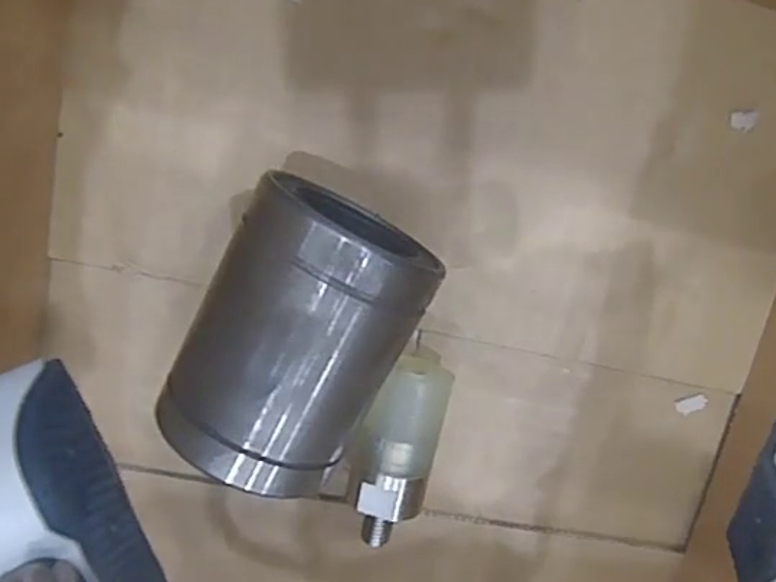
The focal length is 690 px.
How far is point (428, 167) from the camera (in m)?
0.198
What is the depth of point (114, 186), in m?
0.190
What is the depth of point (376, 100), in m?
0.191
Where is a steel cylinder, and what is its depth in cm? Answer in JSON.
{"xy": [318, 294], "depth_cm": 15.6}
